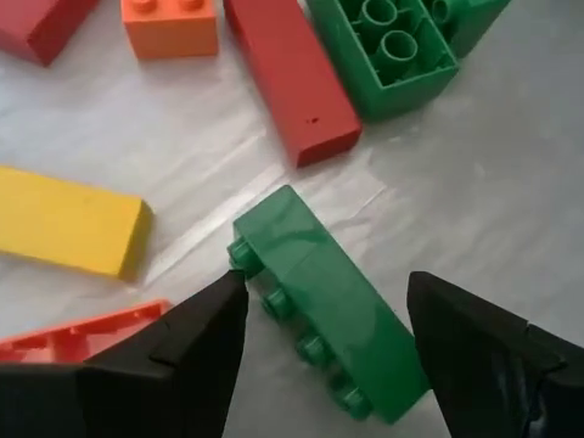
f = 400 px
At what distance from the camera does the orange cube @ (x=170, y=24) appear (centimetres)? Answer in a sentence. From the viewpoint of this photo, the orange cube @ (x=170, y=24) is 13.7 centimetres away.
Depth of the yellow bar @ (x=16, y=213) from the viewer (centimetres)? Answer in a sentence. The image puts the yellow bar @ (x=16, y=213) at a depth of 11.5 centimetres.
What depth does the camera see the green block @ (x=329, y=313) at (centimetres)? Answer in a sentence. The depth of the green block @ (x=329, y=313) is 10.1 centimetres.
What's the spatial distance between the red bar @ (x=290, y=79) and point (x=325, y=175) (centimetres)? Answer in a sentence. The direct distance between the red bar @ (x=290, y=79) and point (x=325, y=175) works out to 3.6 centimetres.
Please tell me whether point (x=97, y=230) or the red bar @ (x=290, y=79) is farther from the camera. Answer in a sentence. Of point (x=97, y=230) and the red bar @ (x=290, y=79), the one farther from the camera is the red bar @ (x=290, y=79).
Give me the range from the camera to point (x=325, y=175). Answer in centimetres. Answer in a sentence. The distance between the camera and point (x=325, y=175) comes out to 14.7 centimetres.
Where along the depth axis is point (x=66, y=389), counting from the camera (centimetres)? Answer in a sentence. As far as I can tell, point (x=66, y=389) is 3.6 centimetres from the camera.
